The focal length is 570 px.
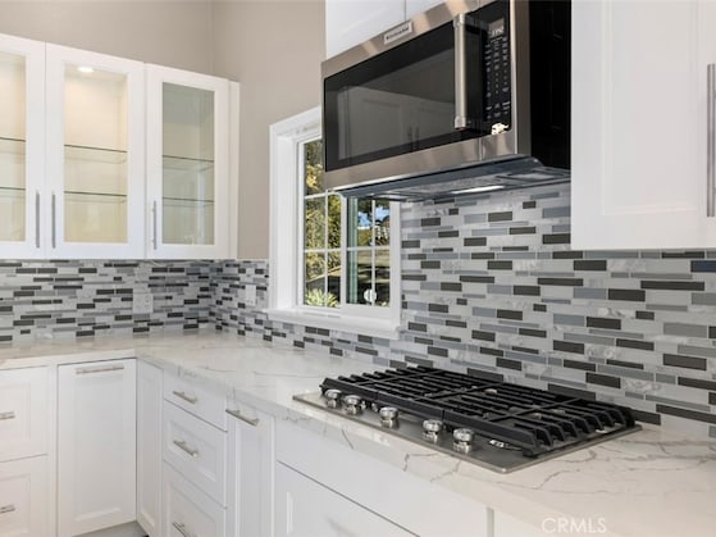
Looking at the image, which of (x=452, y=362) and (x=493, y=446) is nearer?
(x=493, y=446)

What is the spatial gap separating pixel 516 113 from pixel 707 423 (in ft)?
2.59

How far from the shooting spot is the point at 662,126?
104 centimetres

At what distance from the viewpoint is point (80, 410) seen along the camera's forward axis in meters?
2.39

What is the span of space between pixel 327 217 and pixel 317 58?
70 centimetres

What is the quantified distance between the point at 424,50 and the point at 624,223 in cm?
67

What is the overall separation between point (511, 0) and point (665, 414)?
99 cm

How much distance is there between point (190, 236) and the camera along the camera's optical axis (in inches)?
118

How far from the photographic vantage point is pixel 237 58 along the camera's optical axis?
3.11 meters

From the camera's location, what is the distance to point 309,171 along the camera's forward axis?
2781 mm

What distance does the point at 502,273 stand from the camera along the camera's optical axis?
170cm

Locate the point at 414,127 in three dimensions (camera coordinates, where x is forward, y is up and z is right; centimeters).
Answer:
(148, 36, 14)

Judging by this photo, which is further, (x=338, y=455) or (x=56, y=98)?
(x=56, y=98)

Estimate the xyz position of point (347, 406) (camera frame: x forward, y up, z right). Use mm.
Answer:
(1453, -351, -26)

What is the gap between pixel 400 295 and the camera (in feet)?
6.74

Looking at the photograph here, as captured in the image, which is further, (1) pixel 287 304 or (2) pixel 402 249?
(1) pixel 287 304

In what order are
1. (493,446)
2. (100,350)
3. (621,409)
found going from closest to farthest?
(493,446), (621,409), (100,350)

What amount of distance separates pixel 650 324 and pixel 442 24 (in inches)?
33.9

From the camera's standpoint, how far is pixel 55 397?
7.66 feet

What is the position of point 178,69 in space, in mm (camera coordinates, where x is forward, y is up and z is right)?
(3039, 1064, -962)

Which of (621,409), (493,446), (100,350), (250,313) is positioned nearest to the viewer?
(493,446)

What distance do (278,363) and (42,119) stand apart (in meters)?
1.57

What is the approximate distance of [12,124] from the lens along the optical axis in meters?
2.53
